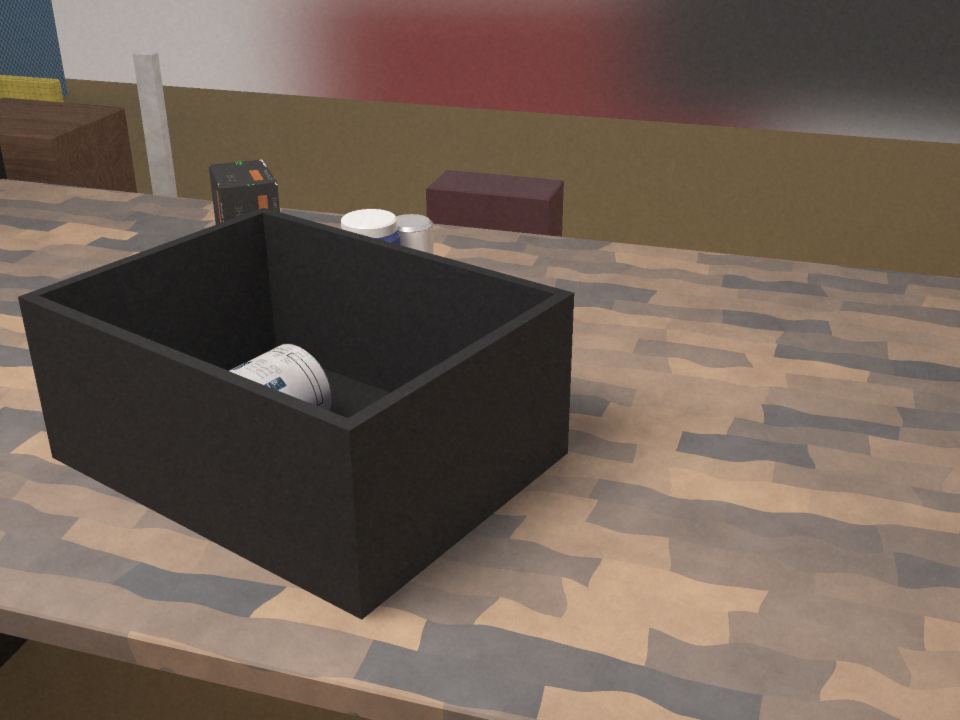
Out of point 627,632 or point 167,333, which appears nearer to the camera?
point 627,632

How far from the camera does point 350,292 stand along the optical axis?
1.13 metres

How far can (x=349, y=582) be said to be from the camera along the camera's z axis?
828 mm

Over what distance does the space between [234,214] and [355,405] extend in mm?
280

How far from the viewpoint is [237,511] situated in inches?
34.85

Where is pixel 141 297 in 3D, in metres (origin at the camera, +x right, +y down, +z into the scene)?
(-0.334, -0.062, 1.067)

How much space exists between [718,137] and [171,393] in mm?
4686

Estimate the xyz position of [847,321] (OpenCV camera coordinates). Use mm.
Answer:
(449, -47, 1321)

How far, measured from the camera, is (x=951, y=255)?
3.83m

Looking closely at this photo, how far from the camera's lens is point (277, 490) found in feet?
2.75

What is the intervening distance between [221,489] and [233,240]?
13.85 inches

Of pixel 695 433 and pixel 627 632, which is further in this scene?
pixel 695 433

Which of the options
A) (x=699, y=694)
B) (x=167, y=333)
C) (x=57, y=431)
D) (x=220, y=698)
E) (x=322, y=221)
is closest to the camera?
(x=699, y=694)

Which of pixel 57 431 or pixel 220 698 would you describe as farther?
pixel 220 698

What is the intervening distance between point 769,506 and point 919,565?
134 mm

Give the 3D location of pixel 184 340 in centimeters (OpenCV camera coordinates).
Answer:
(-30.8, -2.0, 112.8)

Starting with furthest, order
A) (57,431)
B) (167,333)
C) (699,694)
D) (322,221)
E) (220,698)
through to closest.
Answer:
(220,698) → (322,221) → (167,333) → (57,431) → (699,694)

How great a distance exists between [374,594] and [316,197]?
3726mm

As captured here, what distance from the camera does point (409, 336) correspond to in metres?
1.10

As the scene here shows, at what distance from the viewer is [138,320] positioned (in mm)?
1072

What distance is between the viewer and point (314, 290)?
3.828 ft

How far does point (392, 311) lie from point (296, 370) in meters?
0.13

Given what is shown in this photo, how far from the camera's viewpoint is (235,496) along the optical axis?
87.9cm
